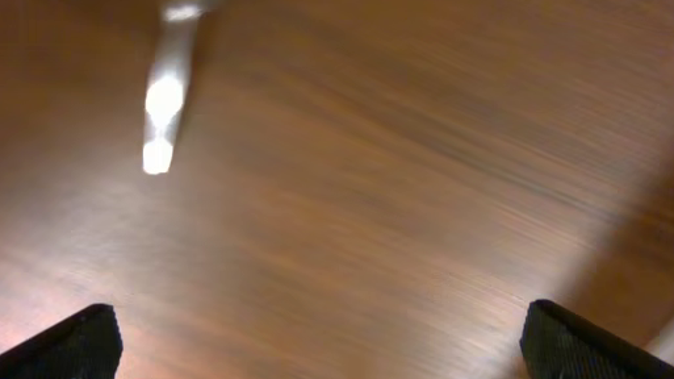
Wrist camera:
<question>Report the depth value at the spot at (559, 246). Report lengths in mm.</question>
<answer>243 millimetres</answer>
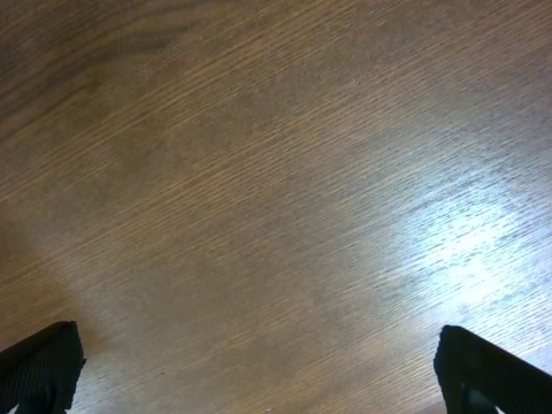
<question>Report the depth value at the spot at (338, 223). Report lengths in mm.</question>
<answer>232 millimetres</answer>
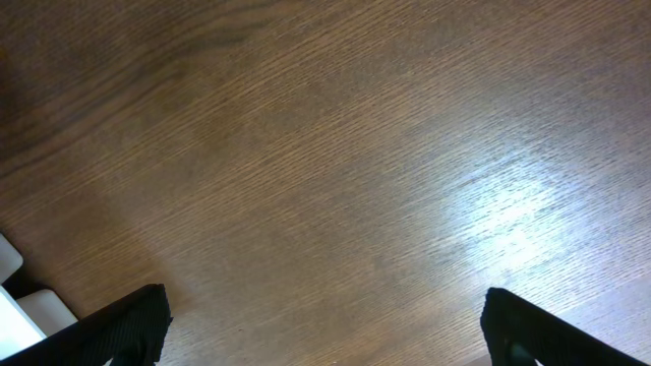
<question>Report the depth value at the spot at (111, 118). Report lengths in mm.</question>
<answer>214 millimetres</answer>
